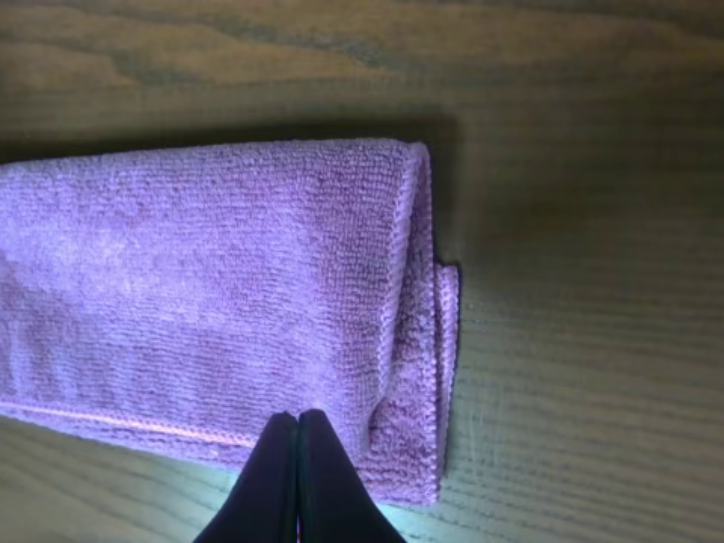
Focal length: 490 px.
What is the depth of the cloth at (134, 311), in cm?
17.8
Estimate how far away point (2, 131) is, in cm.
20.6
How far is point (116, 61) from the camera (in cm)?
18.3
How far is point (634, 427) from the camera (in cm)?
13.6
